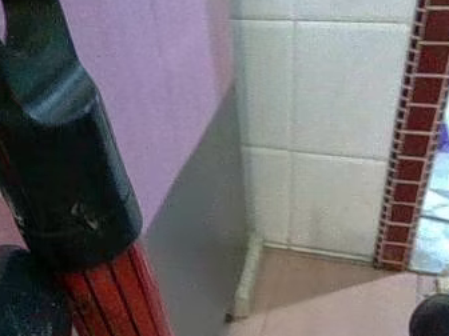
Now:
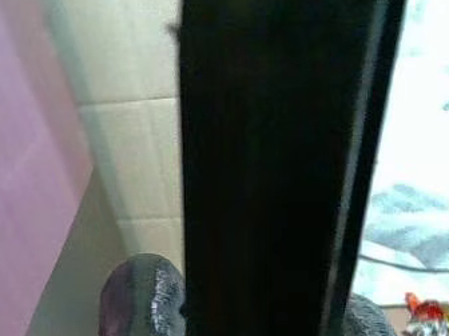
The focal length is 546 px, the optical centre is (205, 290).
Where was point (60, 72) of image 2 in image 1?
out of view
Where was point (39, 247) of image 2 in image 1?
[182, 131]
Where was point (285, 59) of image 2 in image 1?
moved
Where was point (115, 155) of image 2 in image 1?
[251, 76]
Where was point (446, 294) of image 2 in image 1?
out of view
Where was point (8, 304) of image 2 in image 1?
[152, 172]
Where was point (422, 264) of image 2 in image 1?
out of view
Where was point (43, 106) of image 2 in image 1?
out of view
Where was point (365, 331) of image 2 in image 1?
on the gripper
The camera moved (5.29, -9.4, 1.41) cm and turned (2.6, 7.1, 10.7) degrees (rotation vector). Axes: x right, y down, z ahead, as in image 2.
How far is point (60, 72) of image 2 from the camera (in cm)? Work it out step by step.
Match in image 1: out of view, so can't triangulate
Estimated depth ≈ 72.2 cm
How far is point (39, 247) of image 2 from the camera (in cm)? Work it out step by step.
Match in image 1: (182, 131)
Lens distortion: small
Corrected for the turn = (182, 131) rotated by (-2.6, -7.1, -10.7) degrees = (87, 168)
Shift in y = 168 - 247 = -79 px
Pixels from centre = 168 - 290 = -122 px
Depth = (focal length · move down - pixels from centre · move ahead) / shift = (546 · (-9.4) - (-122) · 1.41) / (-79) = (-5132.4 - (-172.02)) / (-79) = -4960.38 / (-79) = 62.8 cm
